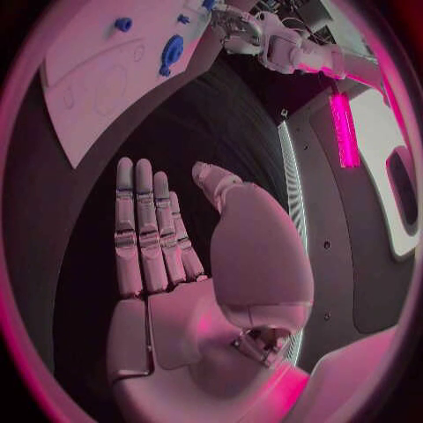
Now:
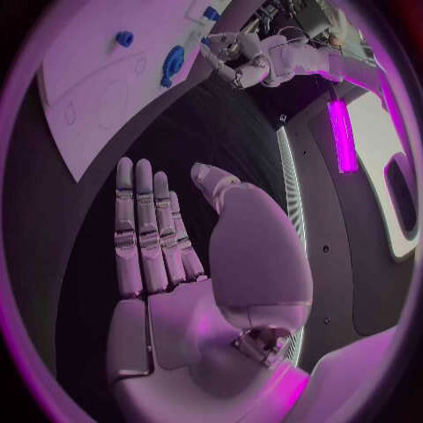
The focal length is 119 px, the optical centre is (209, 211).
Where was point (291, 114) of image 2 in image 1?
[292, 109]
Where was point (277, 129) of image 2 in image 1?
[278, 125]
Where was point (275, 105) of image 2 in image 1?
[276, 100]
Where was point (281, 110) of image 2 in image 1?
[282, 105]
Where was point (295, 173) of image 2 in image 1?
[296, 166]
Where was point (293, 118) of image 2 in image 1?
[295, 113]
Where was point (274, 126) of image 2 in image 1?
[275, 121]
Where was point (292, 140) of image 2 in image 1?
[293, 135]
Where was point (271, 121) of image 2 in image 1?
[273, 116]
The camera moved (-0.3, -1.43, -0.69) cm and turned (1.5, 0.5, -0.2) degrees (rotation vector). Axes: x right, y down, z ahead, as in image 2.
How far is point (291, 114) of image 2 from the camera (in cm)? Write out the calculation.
Same point in image 1: (292, 109)
Lens distortion: too large to triangulate
Estimated depth ≈ 198.6 cm
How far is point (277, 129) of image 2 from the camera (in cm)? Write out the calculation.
Same point in image 1: (278, 125)
Lens distortion: too large to triangulate
Estimated depth ≈ 241.3 cm
